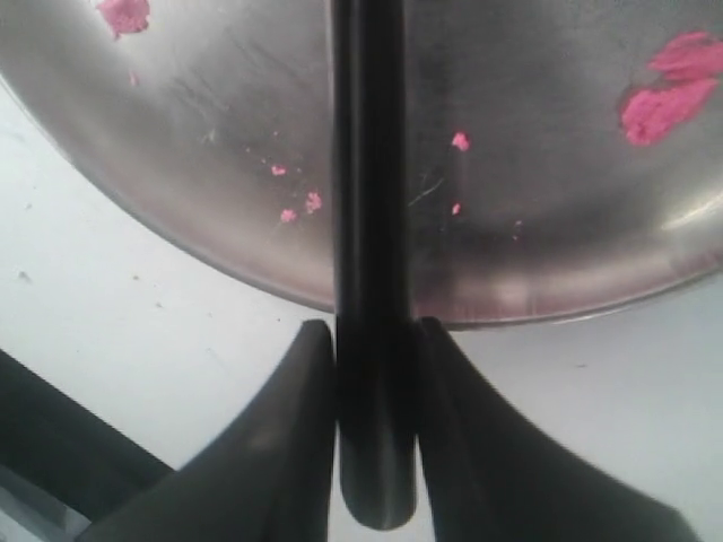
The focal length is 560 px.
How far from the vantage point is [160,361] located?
21.2 cm

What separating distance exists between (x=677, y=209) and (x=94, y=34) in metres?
0.162

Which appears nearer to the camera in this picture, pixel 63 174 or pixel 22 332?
pixel 63 174

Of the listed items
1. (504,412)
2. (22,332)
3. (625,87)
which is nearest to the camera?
(504,412)

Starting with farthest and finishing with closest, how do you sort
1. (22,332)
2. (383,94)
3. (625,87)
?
(22,332) → (625,87) → (383,94)

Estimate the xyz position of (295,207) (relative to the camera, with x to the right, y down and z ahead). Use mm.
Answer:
(-19, -12, 168)

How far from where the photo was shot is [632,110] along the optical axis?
0.137 meters

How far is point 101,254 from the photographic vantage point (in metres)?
0.195

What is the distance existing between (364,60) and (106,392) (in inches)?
7.22

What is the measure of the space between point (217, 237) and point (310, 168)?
0.116 ft

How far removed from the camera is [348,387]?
116 mm

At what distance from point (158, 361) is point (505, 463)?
0.568 ft

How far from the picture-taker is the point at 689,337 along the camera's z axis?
0.163m

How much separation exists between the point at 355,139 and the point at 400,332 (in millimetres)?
40

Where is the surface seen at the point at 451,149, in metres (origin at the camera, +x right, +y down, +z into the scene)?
(0.025, -0.027, 0.152)

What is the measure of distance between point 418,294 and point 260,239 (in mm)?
51

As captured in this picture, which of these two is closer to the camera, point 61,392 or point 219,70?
point 219,70

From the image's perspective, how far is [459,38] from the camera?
0.458 ft

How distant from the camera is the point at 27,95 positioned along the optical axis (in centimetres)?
15.5

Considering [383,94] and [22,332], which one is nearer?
[383,94]

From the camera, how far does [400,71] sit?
11.0 cm

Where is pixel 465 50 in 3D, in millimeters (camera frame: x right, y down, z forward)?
(27, -49, 140)

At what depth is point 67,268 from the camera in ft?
0.662
